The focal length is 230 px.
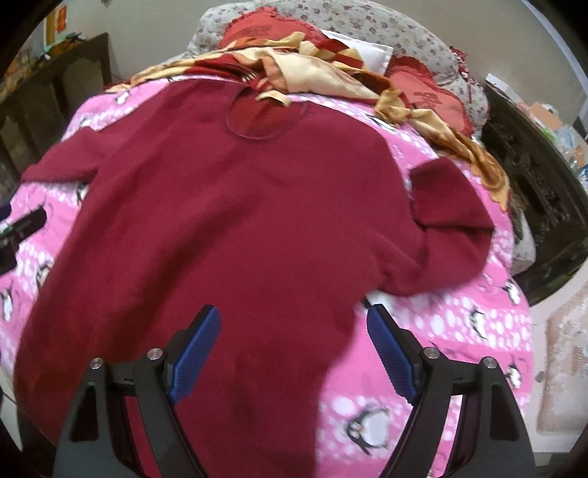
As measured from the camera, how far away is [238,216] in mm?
209

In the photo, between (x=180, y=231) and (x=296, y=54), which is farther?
(x=296, y=54)

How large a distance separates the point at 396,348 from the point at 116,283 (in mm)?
223

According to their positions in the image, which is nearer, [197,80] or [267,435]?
[267,435]

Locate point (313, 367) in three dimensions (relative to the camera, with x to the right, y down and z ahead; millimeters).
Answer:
(15, 95, 161)

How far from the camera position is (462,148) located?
0.363 meters

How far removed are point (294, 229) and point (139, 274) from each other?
0.498ft

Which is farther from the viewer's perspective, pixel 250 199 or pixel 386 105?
pixel 386 105

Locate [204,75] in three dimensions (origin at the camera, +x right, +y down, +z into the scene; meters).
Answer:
(-0.163, -0.310, 0.297)

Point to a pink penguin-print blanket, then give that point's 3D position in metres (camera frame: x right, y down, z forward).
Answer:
[459,331], at (0.206, 0.105, 0.213)

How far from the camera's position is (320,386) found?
0.514 feet

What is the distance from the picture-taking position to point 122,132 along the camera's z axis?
226mm

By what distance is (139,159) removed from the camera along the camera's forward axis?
209mm

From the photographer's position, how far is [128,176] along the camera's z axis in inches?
7.84

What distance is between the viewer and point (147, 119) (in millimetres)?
227

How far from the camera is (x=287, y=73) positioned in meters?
0.275

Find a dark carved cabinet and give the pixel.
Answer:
(533, 166)

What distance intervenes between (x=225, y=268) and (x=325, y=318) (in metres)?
0.095

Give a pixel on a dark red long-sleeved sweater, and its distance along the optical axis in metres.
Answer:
[239,221], 0.208 metres

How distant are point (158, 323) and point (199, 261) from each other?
66 mm
